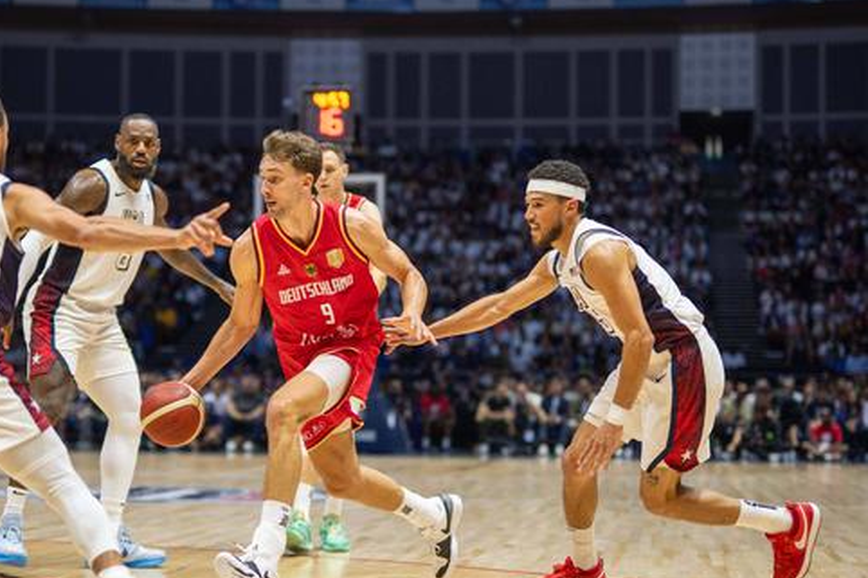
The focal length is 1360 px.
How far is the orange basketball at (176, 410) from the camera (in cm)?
600.4
